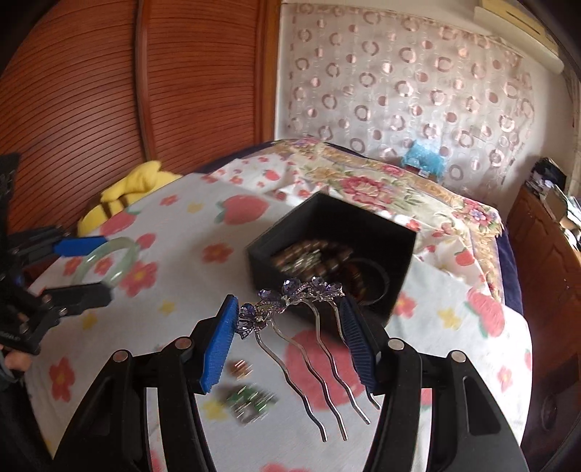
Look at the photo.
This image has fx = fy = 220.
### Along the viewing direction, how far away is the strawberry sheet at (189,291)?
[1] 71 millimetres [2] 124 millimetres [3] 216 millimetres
3

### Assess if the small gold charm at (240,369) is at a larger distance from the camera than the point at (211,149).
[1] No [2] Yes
1

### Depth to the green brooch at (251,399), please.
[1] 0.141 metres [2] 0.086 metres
1

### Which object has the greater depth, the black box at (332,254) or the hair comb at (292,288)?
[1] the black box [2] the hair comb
1

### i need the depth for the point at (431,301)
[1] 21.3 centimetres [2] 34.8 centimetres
1

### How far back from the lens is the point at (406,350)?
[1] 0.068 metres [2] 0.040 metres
1

